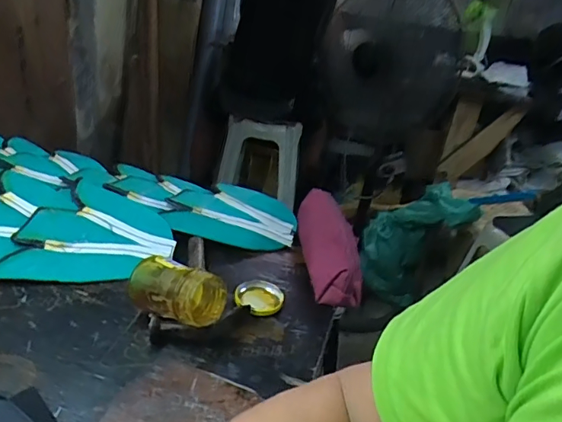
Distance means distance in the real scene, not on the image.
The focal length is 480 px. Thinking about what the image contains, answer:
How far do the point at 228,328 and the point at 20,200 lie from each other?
382 mm

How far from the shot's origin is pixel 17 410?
1.316 ft

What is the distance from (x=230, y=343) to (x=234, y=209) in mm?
271

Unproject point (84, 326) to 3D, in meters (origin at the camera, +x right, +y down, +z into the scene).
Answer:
(-0.214, 0.126, 0.524)

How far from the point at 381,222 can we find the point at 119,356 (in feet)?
4.117

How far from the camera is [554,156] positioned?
5.521ft

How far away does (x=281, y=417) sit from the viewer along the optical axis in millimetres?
324

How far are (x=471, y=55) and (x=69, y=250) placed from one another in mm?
1538

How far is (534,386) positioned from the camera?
0.657ft

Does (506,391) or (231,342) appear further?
(231,342)

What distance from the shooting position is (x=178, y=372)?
457 millimetres

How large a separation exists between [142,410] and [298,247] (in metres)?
0.349

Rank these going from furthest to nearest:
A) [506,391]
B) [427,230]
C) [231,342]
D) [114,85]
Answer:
[114,85]
[427,230]
[231,342]
[506,391]

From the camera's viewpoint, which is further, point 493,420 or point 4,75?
point 4,75

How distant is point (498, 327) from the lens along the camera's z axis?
21.9cm

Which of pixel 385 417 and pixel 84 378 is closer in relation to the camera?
pixel 385 417

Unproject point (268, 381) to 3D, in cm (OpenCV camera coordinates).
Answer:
(-1.3, 17.2, 48.5)

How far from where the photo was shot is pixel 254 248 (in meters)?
0.690

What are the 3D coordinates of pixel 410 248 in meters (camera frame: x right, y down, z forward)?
(0.434, 0.127, 1.611)

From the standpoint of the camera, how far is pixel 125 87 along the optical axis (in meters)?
2.612

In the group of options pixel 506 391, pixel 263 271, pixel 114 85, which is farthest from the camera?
pixel 114 85

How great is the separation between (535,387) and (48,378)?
425mm

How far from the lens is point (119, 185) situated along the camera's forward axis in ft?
2.529
